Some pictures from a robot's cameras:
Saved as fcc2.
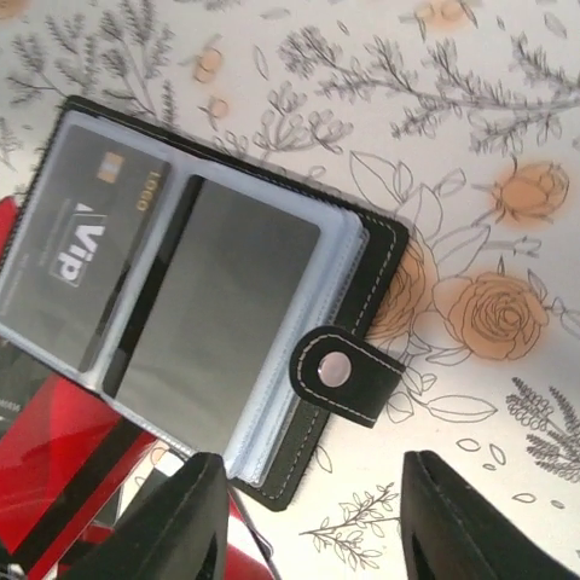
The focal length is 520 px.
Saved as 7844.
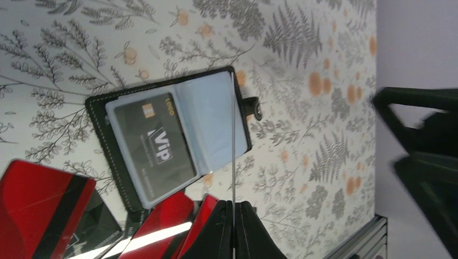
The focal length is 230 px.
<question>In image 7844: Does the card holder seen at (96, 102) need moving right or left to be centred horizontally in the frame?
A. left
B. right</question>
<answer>B</answer>
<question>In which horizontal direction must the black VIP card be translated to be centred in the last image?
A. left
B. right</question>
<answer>B</answer>
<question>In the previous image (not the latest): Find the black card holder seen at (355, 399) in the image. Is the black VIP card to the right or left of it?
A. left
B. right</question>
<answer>A</answer>
